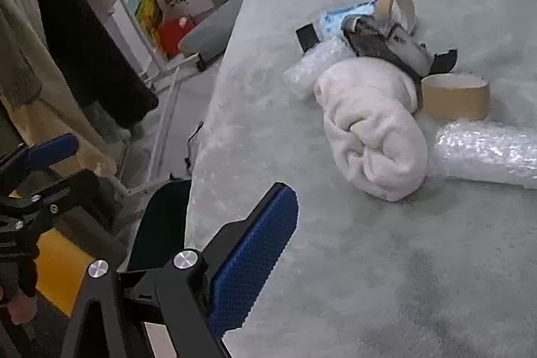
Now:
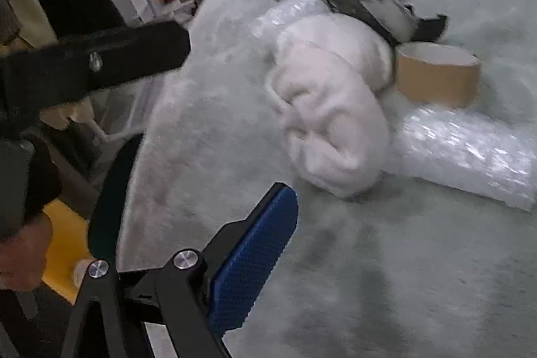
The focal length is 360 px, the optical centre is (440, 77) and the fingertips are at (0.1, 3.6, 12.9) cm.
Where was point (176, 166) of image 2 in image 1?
[237, 197]
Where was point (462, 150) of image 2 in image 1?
[485, 150]
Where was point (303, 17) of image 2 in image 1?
[335, 62]
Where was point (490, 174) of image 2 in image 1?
[508, 165]
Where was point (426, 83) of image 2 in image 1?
[449, 105]
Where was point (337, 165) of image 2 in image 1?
[394, 172]
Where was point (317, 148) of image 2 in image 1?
[375, 161]
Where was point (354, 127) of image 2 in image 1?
[404, 141]
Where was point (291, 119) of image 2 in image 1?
[350, 142]
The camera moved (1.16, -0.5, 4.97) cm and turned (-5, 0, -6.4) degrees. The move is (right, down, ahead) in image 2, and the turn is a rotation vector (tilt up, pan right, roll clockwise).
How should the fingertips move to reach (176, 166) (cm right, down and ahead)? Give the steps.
In image 1: (237, 197)
Lens distortion: too large to triangulate
Estimated depth ≈ 17.8 cm
Right of the camera ≈ -16.9 cm
Down from the camera ≈ 5.7 cm
Offset = (right, down, depth) - fingertips = (-16.9, 5.7, 17.8) - (0.1, 3.6, 12.9) = (-17.0, 2.1, 4.9) cm
Between the fingers? no
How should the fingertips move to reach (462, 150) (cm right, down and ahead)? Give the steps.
In image 1: (485, 150)
Lens distortion: small
With the camera's turn undone = (485, 150) rotated by (5, 0, 6.4) degrees = (478, 122)
Shift in y = 122 - 150 = -28 px
Pixels from centre = 122 - 77 = 45 px
Depth = (focal length × move down - pixels from centre × move ahead) / shift = (360 × (-0.5) - 45 × 4.97) / (-28) = (-180 - 223.65) / (-28) = -403.65 / (-28) = 14.4 cm
Right of the camera = (x - centre x) × depth / focal length = (462 - 440) × 14.4 / 360 = 0.9 cm
Down from the camera = (y - centre y) × depth / focal length = (150 - 77) × 14.4 / 360 = 2.9 cm
Offset = (right, down, depth) - fingertips = (0.9, 2.9, 14.4) - (0.1, 3.6, 12.9) = (0.8, -0.7, 1.5) cm
Between the fingers? no
